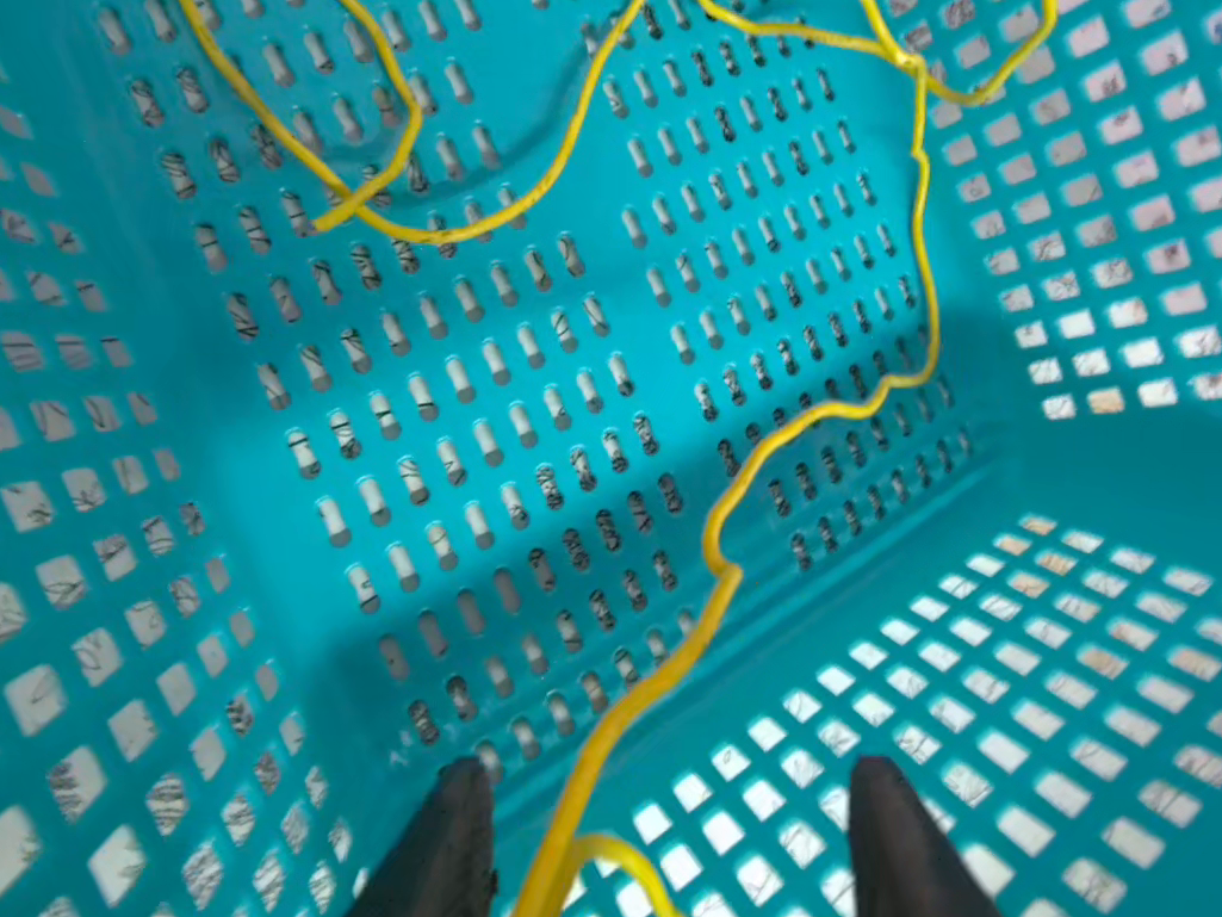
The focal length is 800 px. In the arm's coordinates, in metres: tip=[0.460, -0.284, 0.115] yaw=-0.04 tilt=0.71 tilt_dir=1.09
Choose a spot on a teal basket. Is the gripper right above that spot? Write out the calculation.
Teal basket: at (107, 516)
Going straight down, the gripper lands at: (519, 649)
Error right in the picture ≈ -0.072 m
Error up in the picture ≈ 0.030 m
Picture right, in the arm's axes = (cos(yaw), sin(yaw)) = (cos(-0.04), sin(-0.04)) = (0.999, -0.040)
Picture up, in the arm's axes = (-sin(yaw), cos(yaw)) = (0.040, 0.999)
Move = error right × picture right + error up × picture up = -0.072 × (0.999, -0.040) + 0.030 × (0.040, 0.999) = (-0.071, 0.033) m
Goal = tip + move = (0.460, -0.284) + (-0.071, 0.033) = (0.389, -0.251) m
Distance to move = √((-0.071)² + 0.033²) = 0.078 m
Lined up (within 0.02 m)? 0.078 ≥ 0.02, so no
